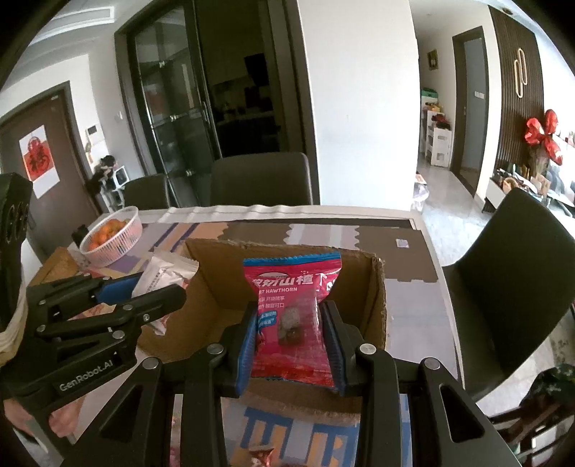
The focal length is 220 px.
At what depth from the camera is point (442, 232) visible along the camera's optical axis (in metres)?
1.55

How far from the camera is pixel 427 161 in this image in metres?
2.86

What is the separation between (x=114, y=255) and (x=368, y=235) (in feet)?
2.29

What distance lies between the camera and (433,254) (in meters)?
0.39

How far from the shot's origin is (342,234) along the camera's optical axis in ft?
1.56

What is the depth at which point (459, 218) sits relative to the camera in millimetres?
1671

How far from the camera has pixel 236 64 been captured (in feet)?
7.11

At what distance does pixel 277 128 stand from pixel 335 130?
0.52 meters

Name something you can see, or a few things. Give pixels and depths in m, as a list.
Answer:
- white packet (162, 277): 0.137 m
- red hawthorn snack packet (291, 309): 0.106 m
- open cardboard box (212, 284): 0.306 m

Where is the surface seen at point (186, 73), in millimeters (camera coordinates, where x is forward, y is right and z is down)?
(1096, -750, -1255)

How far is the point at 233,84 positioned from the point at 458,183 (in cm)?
331.4

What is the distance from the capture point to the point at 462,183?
2.24 m

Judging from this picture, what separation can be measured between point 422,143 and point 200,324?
4048 mm

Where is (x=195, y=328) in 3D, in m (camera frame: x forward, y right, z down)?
(0.281, -0.135, 0.116)

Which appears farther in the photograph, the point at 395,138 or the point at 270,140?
the point at 270,140

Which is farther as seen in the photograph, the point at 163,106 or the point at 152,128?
the point at 152,128

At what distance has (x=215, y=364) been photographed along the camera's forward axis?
2.70 inches

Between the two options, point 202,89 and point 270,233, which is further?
point 202,89
